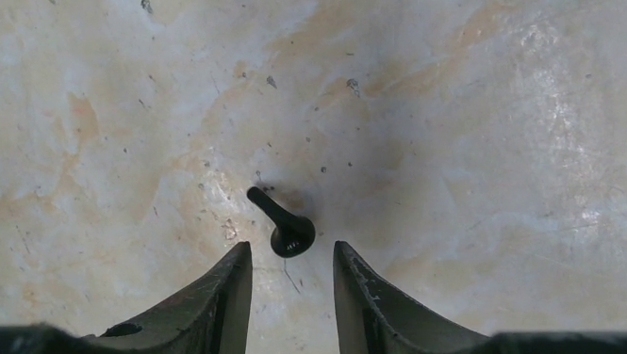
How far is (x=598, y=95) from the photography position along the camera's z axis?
124mm

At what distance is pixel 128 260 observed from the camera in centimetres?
18.9

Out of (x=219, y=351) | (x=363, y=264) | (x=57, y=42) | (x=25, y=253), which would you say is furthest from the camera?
(x=25, y=253)

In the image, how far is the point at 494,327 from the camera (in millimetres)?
151

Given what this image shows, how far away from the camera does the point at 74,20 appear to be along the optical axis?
16.4cm

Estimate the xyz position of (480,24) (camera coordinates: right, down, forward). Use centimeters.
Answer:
(5.1, -4.7, 12.7)

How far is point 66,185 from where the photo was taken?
0.615 feet

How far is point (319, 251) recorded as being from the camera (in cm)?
16.2

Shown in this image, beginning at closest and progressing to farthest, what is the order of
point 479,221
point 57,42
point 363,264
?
point 363,264
point 479,221
point 57,42

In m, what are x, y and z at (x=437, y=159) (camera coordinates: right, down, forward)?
(0.042, -0.006, 0.141)

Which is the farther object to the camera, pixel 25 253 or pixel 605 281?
pixel 25 253

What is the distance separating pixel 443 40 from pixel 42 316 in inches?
9.51

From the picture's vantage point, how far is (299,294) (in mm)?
169

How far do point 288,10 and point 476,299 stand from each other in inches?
4.87

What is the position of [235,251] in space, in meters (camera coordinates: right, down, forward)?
(-0.025, 0.024, 0.128)

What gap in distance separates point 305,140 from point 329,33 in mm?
38

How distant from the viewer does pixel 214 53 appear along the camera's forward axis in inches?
5.98

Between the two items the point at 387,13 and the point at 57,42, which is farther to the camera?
the point at 57,42

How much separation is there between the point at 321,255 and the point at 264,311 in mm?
40

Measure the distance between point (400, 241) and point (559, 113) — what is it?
2.61 inches

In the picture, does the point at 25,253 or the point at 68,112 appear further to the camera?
the point at 25,253

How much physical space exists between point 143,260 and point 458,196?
14.1 centimetres

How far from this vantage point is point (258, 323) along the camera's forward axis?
0.587 ft
